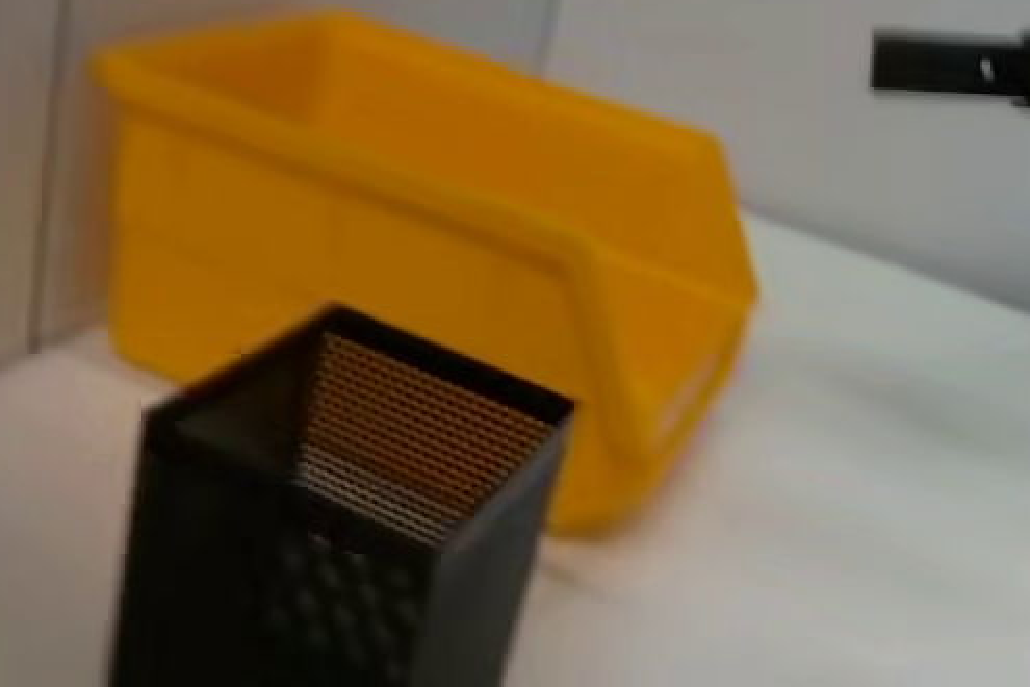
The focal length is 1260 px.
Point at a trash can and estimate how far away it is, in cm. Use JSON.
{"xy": [425, 240], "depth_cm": 40.5}
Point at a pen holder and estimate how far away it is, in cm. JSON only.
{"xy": [331, 523], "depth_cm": 25.1}
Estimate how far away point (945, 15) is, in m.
0.73
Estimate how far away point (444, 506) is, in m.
0.33
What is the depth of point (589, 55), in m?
0.80
